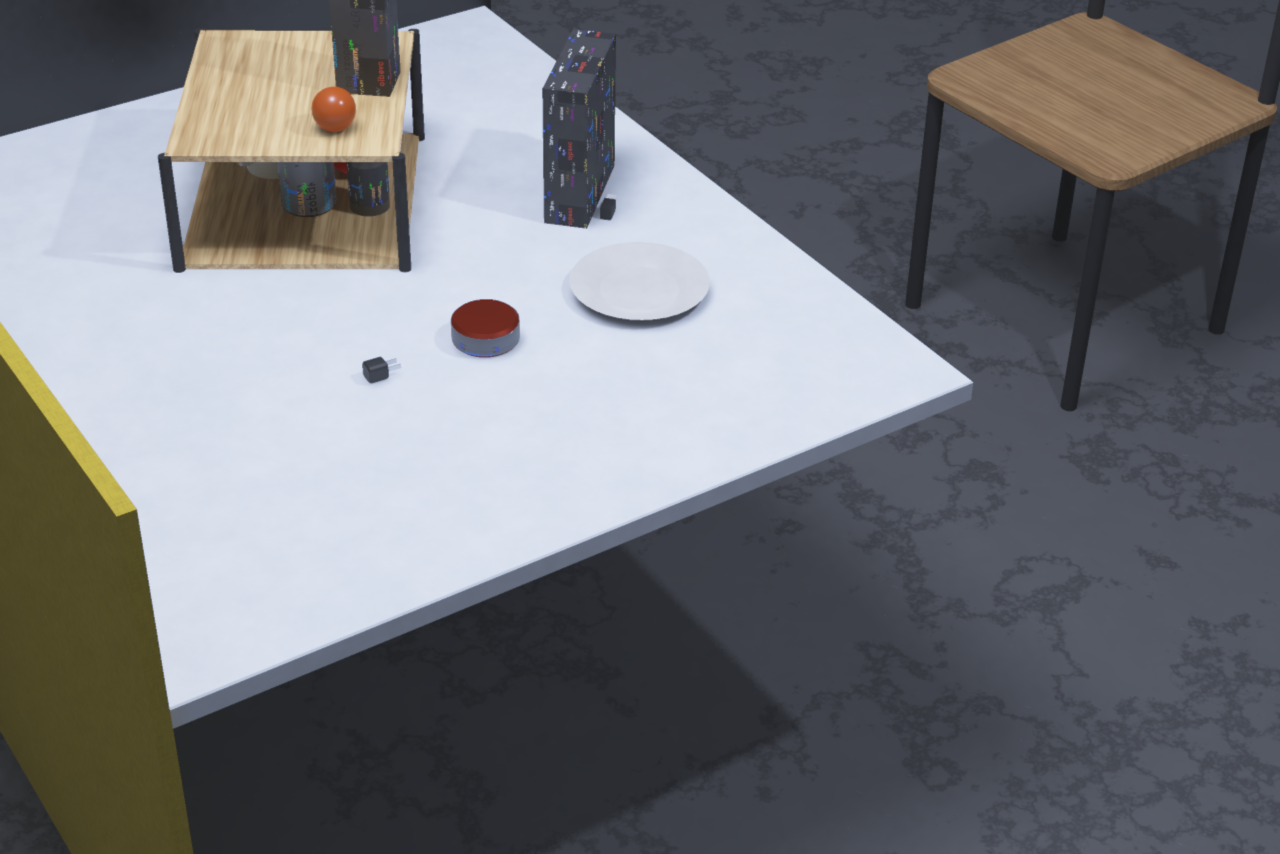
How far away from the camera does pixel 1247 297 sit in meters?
3.901

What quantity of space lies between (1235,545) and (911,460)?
0.527 meters

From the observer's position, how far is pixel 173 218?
2.721 meters

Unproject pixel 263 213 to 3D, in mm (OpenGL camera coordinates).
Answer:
(-504, 286, -2872)

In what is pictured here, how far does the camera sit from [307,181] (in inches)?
111.38

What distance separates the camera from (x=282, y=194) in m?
2.860

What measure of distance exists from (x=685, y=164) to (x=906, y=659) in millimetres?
788

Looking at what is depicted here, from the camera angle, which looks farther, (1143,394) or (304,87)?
(1143,394)

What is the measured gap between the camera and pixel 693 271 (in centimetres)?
277.0

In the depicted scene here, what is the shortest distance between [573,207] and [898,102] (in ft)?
5.791

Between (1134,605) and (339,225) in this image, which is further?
(1134,605)

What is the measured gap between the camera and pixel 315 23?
127.26 inches

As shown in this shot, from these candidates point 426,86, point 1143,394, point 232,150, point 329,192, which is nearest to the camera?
point 232,150

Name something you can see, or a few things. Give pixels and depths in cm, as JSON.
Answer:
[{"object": "box", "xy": [579, 128], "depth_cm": 278.0}, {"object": "plate", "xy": [639, 280], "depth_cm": 276.7}]

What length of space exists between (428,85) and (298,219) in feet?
1.369

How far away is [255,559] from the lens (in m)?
2.327

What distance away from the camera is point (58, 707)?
2.541 m

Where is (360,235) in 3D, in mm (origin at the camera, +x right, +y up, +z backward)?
(-369, 253, -2833)
